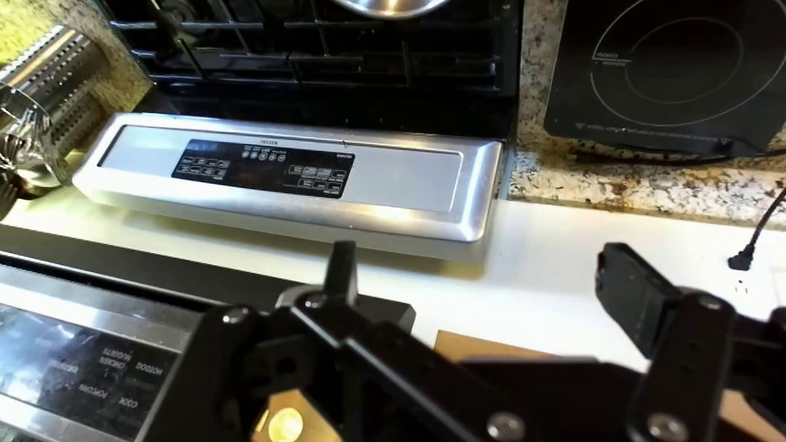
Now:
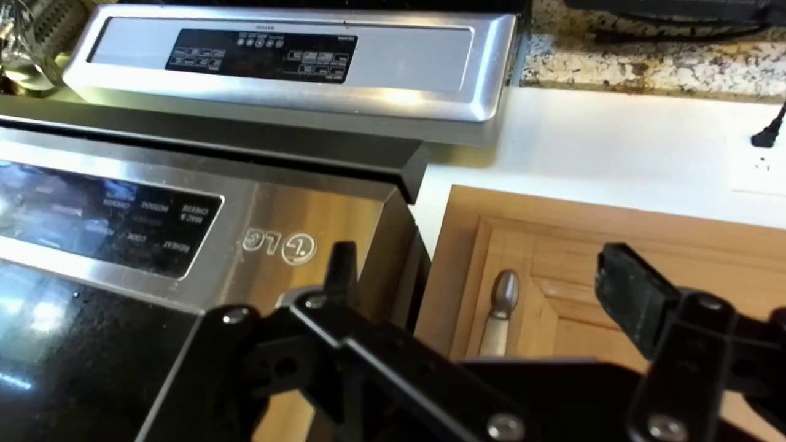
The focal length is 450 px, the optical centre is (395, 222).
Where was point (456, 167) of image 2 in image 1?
[446, 278]
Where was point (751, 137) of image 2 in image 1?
[728, 259]
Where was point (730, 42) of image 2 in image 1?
[700, 167]
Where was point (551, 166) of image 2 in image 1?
[539, 280]
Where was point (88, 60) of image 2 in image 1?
[99, 164]
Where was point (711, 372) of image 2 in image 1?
on the gripper
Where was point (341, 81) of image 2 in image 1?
[338, 196]
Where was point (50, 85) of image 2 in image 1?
[58, 183]
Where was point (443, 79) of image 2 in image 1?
[434, 199]
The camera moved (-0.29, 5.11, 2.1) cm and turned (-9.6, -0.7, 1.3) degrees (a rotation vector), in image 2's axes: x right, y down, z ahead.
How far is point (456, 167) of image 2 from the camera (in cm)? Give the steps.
In image 1: (446, 278)
Lens distortion: small
Without the rotation = (446, 278) rotated by (9.6, 0.7, -1.3) degrees = (452, 201)
Disparity in y = 201 - 167 = 34 px
Pixels from centre = 201 - 222 = -21 px
Depth = (focal length × move down - pixels from centre × move ahead) / disparity = (450 × 5.11 - (-21) × 2.1) / 34 = (2299.5 - (-44.1)) / 34 = 2343.6 / 34 = 68.9 cm
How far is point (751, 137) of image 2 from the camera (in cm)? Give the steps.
In image 1: (728, 259)
Lens distortion: small
Without the rotation = (728, 259) rotated by (9.6, 0.7, -1.3) degrees = (737, 176)
Disparity in y = 176 - 137 = 39 px
Pixels from centre = 176 - 222 = -46 px
Depth = (focal length × move down - pixels from centre × move ahead) / disparity = (450 × 5.11 - (-46) × 2.1) / 39 = (2299.5 - (-96.6)) / 39 = 2396.1 / 39 = 61.4 cm
